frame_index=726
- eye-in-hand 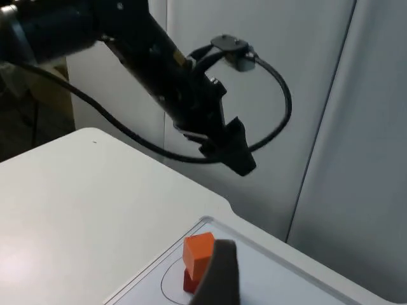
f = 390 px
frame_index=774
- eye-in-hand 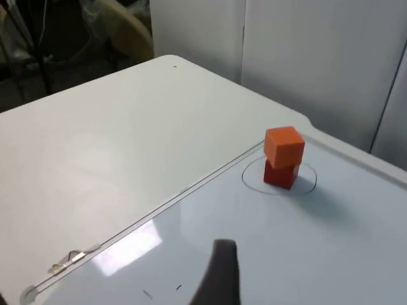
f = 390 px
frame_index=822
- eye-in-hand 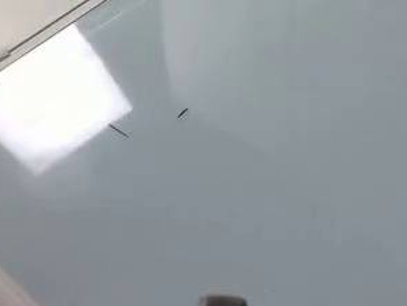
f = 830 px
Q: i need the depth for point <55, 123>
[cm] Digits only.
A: 53.0
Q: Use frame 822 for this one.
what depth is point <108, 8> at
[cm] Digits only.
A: 60.2
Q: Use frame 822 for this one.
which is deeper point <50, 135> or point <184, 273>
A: point <50, 135>
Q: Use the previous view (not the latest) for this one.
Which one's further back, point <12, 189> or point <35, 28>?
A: point <35, 28>
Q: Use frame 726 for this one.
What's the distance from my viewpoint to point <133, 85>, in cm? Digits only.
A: 101.9
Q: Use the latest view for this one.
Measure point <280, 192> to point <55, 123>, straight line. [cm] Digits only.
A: 15.3
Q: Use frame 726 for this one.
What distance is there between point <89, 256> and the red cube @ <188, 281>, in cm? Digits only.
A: 20.0
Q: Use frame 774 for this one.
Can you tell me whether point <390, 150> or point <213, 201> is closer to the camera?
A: point <213, 201>
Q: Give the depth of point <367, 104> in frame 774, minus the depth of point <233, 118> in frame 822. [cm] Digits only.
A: 29.3
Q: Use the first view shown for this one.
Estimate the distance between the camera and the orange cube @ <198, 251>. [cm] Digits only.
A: 62.0
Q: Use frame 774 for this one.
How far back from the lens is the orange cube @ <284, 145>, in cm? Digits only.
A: 62.2
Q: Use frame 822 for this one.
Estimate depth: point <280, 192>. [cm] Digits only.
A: 48.2
